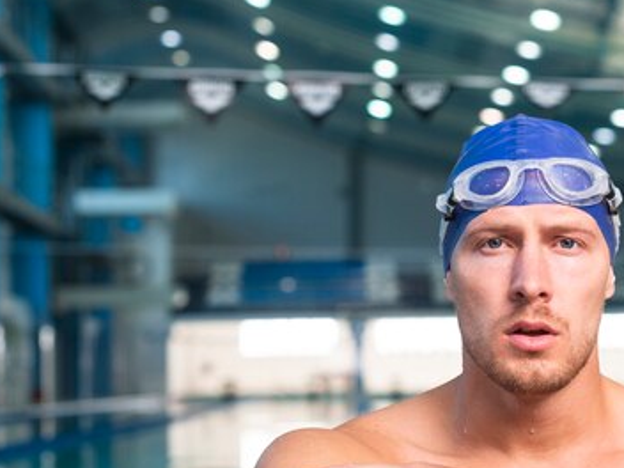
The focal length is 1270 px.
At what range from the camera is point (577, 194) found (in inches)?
77.6

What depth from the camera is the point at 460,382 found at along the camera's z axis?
225 centimetres

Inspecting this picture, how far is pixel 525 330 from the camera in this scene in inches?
75.0

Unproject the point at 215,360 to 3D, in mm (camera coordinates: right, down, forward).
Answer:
(-2996, 3944, 39793)

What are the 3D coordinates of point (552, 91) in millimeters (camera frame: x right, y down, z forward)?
(2326, -1385, 12238)

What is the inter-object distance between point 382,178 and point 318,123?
29.0 m

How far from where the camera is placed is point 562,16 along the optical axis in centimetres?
2270

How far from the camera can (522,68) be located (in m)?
26.6

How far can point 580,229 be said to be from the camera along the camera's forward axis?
76.6 inches

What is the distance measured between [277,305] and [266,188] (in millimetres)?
4939

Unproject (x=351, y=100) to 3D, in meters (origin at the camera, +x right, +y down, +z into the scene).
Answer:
(1.08, -3.60, 34.29)

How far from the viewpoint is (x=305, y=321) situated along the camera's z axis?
39.8 metres

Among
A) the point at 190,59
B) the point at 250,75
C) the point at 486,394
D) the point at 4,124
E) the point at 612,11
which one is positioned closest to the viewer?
the point at 486,394

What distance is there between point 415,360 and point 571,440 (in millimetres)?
37602

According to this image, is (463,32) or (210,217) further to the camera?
(210,217)

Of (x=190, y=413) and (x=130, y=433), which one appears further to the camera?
(x=190, y=413)

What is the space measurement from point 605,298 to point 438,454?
461 millimetres

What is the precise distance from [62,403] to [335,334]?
36.8 feet

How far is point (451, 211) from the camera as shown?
2.06 metres

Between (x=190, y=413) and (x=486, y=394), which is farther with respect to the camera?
(x=190, y=413)

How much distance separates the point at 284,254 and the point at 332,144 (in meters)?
10.6

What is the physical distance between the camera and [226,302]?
39.0 meters

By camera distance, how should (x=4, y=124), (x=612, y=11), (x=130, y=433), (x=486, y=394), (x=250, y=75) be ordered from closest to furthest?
(x=486, y=394), (x=250, y=75), (x=130, y=433), (x=612, y=11), (x=4, y=124)
